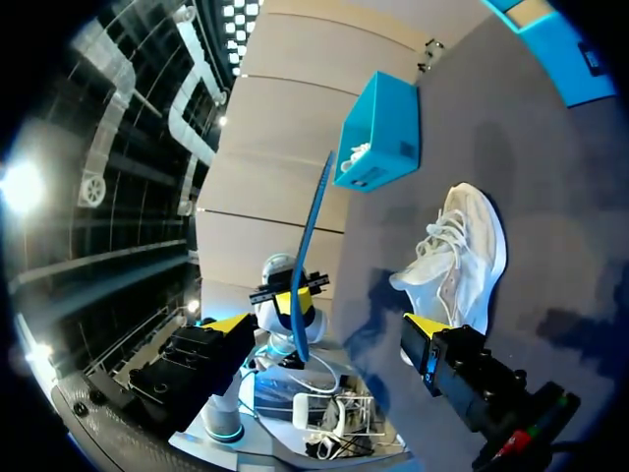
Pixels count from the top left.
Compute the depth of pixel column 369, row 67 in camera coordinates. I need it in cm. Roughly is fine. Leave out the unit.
153
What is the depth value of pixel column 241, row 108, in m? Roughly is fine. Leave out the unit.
1.56
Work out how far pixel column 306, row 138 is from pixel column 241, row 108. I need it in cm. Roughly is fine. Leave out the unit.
73
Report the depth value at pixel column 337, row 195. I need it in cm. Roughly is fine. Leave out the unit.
188
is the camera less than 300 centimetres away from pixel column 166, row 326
No.
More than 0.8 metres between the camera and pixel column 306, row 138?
Yes.
